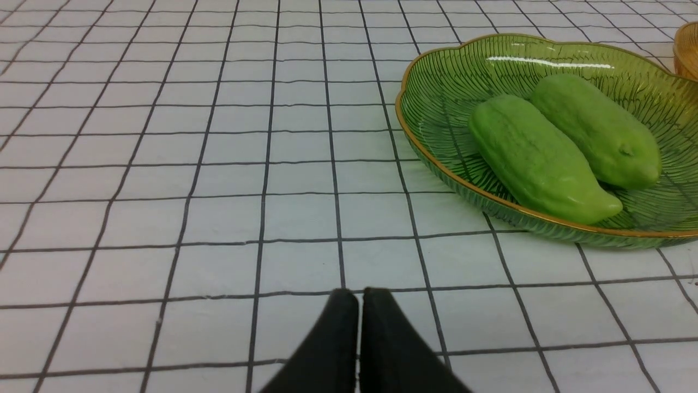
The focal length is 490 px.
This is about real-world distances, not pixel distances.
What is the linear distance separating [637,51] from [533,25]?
0.365 feet

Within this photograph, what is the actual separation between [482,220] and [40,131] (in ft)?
1.071

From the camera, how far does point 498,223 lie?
0.314 m

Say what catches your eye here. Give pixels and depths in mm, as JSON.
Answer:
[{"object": "plate", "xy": [436, 93], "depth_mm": 409}]

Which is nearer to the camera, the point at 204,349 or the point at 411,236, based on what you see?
the point at 204,349

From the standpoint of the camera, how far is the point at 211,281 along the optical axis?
0.271m

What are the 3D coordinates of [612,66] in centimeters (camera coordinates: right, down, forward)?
(22.1, -11.5, 41.9)

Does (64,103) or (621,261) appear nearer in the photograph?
(621,261)

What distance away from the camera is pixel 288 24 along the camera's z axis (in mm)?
531

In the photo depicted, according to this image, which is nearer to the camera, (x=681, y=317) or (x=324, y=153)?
(x=681, y=317)

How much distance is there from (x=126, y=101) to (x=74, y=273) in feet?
0.595

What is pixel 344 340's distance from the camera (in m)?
0.090

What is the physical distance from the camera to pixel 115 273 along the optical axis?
0.274m

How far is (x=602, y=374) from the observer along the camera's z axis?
241mm

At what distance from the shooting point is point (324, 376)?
7.8 cm

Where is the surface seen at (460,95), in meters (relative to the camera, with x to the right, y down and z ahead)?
(0.093, -0.091, 0.421)

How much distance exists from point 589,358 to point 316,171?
0.202 m

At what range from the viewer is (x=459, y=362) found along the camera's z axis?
9.54 inches
